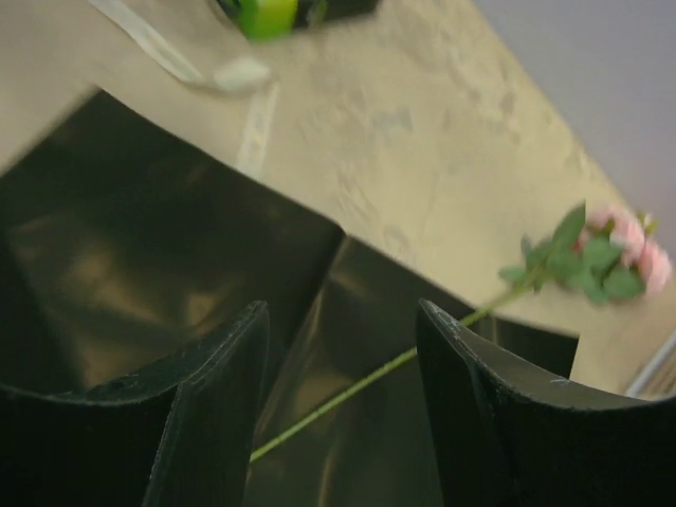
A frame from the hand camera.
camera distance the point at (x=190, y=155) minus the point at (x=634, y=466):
34.8 cm
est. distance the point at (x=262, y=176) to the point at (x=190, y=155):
6.8 cm
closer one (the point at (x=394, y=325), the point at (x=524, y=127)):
The point at (x=394, y=325)
